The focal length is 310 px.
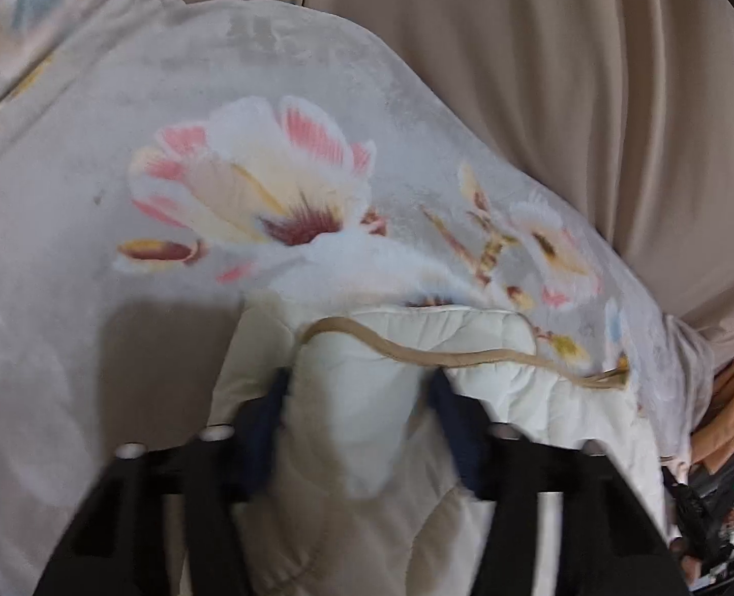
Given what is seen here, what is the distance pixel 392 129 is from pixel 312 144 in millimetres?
101

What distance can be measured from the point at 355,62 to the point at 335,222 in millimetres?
201

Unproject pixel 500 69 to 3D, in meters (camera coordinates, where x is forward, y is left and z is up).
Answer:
(0.270, -0.160, 0.267)

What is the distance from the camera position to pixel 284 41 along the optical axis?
0.23 meters

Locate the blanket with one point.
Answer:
[360, 417]

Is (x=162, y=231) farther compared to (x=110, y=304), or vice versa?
(x=162, y=231)

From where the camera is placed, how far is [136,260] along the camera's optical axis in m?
0.14

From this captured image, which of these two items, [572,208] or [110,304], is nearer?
[110,304]

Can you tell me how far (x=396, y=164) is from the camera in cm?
27.8

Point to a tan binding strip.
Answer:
[434,358]

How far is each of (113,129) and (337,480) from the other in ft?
0.92

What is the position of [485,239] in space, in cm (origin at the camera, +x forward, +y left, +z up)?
(28.0, -11.4, 5.6)

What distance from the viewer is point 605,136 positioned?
27.5cm

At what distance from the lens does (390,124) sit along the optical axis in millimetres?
289

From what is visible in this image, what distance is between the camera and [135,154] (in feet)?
0.54

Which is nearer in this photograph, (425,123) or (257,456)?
(257,456)

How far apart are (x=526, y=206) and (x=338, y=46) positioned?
29.4cm

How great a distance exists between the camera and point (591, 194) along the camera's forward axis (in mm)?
361

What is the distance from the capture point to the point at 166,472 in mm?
60
